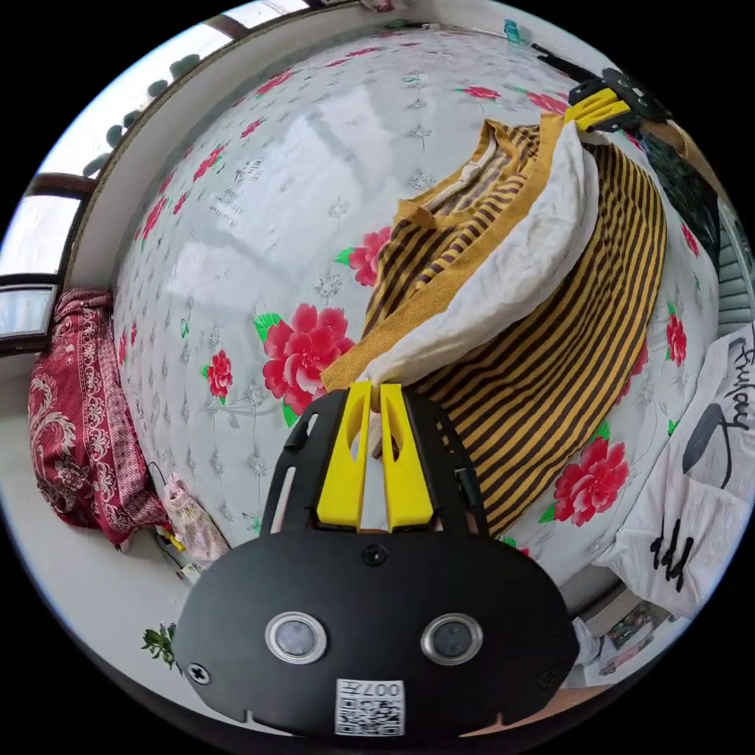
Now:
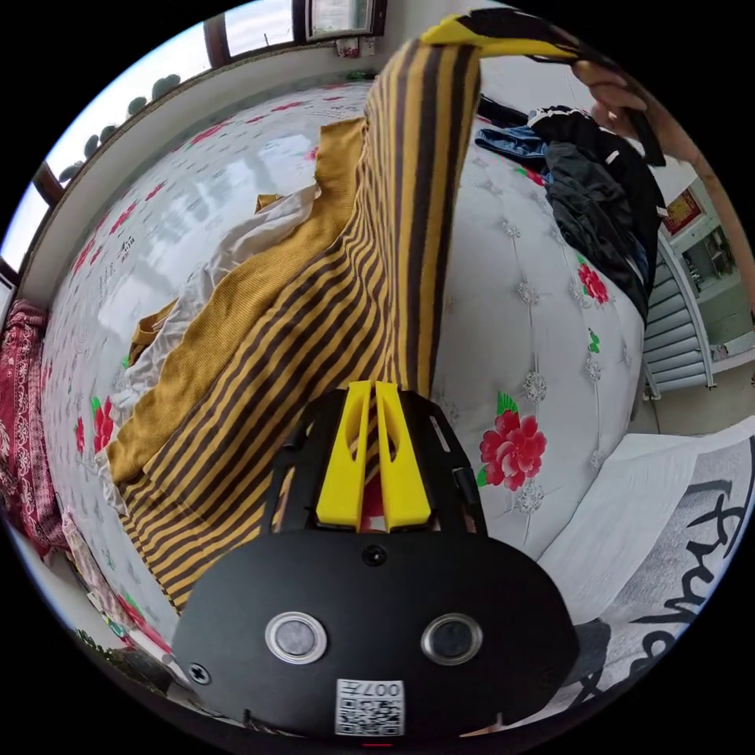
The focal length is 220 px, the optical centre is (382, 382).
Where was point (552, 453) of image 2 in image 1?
[689, 351]
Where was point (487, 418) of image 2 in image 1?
[667, 318]
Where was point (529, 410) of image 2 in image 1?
[680, 319]
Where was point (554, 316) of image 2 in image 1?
out of view
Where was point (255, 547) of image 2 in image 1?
on the gripper
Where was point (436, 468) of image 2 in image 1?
on the gripper
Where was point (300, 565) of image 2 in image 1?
on the gripper
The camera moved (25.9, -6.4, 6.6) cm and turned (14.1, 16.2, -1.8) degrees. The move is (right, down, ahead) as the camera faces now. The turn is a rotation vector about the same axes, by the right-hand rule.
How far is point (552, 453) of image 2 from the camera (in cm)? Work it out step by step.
Same point in image 1: (689, 351)
Lens distortion: too large to triangulate
Depth by eye: about 18.5 cm
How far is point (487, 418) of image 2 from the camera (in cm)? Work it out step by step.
Same point in image 1: (667, 318)
Lens distortion: too large to triangulate
Depth by eye: about 18.9 cm
